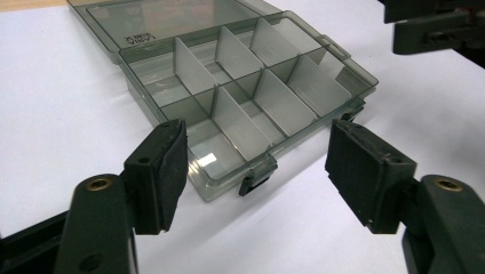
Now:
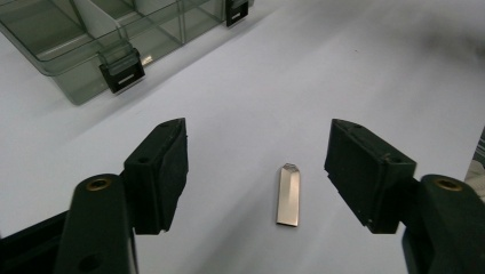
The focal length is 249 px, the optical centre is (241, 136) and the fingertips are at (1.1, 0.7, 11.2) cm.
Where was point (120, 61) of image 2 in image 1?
[264, 174]
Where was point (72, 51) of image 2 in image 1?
[235, 171]
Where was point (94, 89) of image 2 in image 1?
[226, 190]
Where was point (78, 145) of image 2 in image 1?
[209, 250]
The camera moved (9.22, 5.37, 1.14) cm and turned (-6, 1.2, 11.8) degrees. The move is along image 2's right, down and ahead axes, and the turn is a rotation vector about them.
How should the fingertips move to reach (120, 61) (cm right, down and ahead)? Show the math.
Match in image 1: (264, 174)
Lens distortion: small
Without the rotation = (264, 174) rotated by (6, -1.2, -11.8) degrees = (263, 143)
Shift in x = 263 − 120 = 143 px
Pixels from centre = 263 − 241 = 22 px
Depth = (focal length × move right − pixels from centre × move ahead) ÷ shift = (249 × 9.22 − 22 × 1.14) ÷ 143 = (2295.78 − 25.08) ÷ 143 = 2270.7 ÷ 143 = 15.9 cm
Right of the camera = (x − centre x) × depth ÷ focal length = (120 − 241) × 15.9 ÷ 249 = -7.7 cm
Down from the camera = (y − centre y) × depth ÷ focal length = (61 − 136) × 15.9 ÷ 249 = -4.8 cm
From the fingertips = (right, down, depth) − fingertips = (-7.7, -4.8, 15.9) − (1.1, 0.7, 11.2) = (-8.8, -5.5, 4.7) cm
Between the fingers? no
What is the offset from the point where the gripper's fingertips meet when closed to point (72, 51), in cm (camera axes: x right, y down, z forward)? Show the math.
Match in image 1: (235, 171)
Lens distortion: small
Without the rotation = (235, 171) rotated by (6, -1.2, -11.8) degrees = (234, 146)
Shift in x = 234 − 72 = 162 px
Pixels from centre = 234 − 241 = -7 px
Depth = (focal length × move right − pixels from centre × move ahead) ÷ shift = (249 × 9.22 − (-7) × 1.14) ÷ 162 = (2295.78 − (-7.98)) ÷ 162 = 2303.76 ÷ 162 = 14.2 cm
Right of the camera = (x − centre x) × depth ÷ focal length = (72 − 241) × 14.2 ÷ 249 = -9.6 cm
Down from the camera = (y − centre y) × depth ÷ focal length = (51 − 136) × 14.2 ÷ 249 = -4.8 cm
From the fingertips = (right, down, depth) − fingertips = (-9.6, -4.8, 14.2) − (1.1, 0.7, 11.2) = (-10.7, -5.5, 3.0) cm
Between the fingers? no
